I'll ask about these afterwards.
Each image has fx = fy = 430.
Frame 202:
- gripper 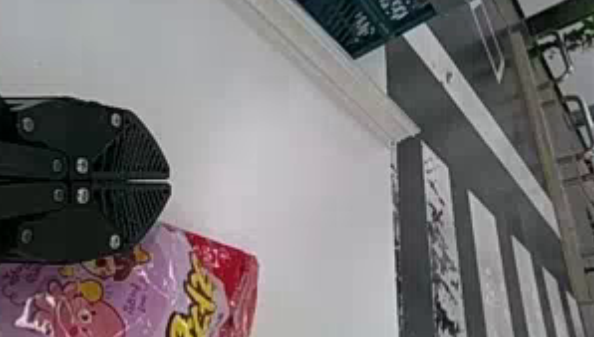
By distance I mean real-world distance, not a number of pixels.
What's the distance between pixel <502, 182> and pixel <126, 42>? 4.37 metres.
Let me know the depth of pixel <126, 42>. 0.29 metres.
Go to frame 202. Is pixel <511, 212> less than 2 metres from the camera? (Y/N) N.
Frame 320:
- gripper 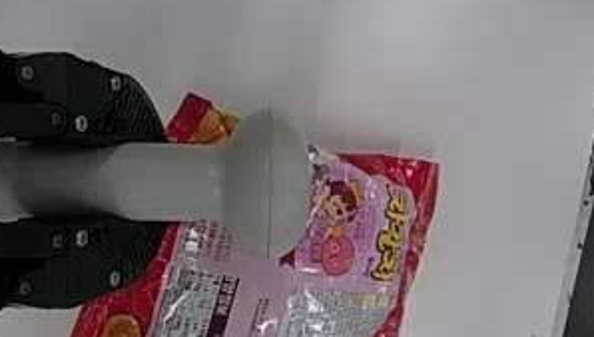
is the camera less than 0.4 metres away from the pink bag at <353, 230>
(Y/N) Y.
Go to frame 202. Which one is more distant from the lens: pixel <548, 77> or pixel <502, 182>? Pixel <548, 77>.
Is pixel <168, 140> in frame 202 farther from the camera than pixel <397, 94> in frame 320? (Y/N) N.
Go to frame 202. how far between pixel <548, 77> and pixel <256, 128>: 9.52 metres.
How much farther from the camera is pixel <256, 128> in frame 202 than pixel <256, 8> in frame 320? 0.05 metres.
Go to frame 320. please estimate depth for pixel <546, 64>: 0.45 metres.
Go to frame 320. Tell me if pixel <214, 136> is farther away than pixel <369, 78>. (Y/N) N.
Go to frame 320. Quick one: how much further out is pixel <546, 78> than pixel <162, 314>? 0.21 metres.
